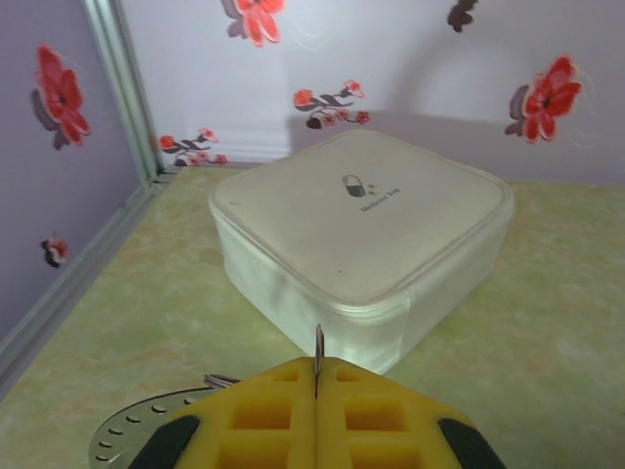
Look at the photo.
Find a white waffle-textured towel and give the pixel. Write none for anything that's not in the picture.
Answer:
none
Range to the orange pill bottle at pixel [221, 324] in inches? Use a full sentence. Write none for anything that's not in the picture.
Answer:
none
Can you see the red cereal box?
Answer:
no
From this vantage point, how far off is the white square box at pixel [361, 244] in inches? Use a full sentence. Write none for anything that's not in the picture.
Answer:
The distance from the camera to the white square box at pixel [361, 244] is 12.5 inches.
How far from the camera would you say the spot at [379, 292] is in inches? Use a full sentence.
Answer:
The z-distance from the camera to the spot at [379, 292] is 10.9 inches.
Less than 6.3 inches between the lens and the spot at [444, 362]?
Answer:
no
